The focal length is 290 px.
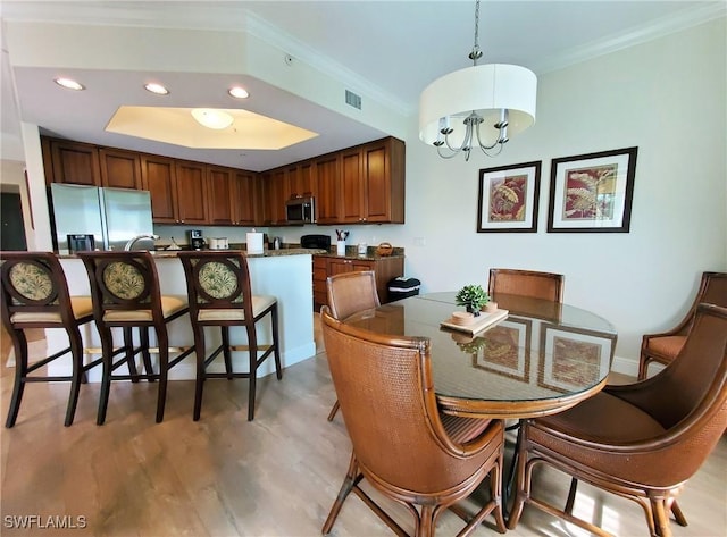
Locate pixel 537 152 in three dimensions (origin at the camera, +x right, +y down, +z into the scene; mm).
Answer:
(1651, -1097, 2742)

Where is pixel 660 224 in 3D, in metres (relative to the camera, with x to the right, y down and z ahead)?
(2.29, -0.34, 2.23)

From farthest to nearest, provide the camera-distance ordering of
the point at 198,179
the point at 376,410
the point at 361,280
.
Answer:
the point at 198,179 > the point at 361,280 > the point at 376,410

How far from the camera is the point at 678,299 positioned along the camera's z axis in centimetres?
221

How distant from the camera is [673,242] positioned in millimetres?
2197

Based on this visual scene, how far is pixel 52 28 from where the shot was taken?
192 centimetres

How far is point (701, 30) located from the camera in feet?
6.61

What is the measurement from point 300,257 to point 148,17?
1.95 metres

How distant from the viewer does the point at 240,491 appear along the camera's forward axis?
4.51ft

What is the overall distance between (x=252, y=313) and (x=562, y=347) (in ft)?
5.67

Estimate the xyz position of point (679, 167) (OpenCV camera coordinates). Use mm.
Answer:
(2338, -747, 2141)

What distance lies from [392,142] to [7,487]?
12.9 ft

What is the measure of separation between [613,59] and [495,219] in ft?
4.95

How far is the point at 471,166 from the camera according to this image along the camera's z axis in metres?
3.16

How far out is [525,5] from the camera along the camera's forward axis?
6.30ft

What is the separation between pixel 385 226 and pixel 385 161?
889 millimetres

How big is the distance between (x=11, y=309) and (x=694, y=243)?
463cm

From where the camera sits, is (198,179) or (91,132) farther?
(198,179)

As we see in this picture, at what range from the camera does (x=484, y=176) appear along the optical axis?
3.08 meters

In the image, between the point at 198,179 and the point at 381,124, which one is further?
the point at 198,179

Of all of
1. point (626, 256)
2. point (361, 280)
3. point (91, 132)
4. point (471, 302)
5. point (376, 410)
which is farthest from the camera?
point (91, 132)

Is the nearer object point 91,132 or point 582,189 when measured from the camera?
point 582,189

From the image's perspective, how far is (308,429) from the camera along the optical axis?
181cm
